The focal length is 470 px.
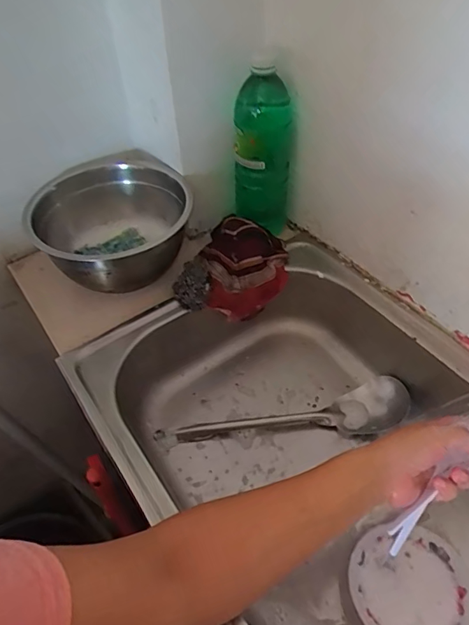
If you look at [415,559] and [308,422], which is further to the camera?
[308,422]

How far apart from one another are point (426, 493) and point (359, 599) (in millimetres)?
134

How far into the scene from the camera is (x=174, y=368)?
70.0 centimetres

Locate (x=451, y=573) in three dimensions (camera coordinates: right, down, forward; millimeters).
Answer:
(228, 274, 497)

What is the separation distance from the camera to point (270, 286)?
0.679 m

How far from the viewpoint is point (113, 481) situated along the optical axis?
3.340ft

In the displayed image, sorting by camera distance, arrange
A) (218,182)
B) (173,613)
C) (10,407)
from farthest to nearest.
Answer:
(10,407) → (218,182) → (173,613)

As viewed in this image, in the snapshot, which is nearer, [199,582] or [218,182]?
[199,582]

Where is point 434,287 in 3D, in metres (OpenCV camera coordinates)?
(0.240, -0.029, 0.568)

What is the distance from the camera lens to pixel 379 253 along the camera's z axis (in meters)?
0.607

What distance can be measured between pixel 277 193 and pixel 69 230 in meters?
0.320

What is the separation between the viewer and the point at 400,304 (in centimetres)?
61.6

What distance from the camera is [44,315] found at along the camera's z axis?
2.561ft

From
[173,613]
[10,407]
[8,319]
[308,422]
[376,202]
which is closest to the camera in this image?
[173,613]

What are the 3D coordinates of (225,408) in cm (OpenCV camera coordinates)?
(-1.3, 13.7, 67.7)

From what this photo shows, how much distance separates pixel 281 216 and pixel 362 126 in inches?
7.43

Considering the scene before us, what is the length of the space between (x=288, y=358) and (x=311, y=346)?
39 mm

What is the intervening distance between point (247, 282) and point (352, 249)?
0.155 m

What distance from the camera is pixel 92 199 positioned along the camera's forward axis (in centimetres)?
73.5

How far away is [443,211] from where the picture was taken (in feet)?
1.674

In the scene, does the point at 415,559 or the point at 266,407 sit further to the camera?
the point at 266,407

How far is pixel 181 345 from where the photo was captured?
2.259 ft

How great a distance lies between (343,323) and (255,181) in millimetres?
244
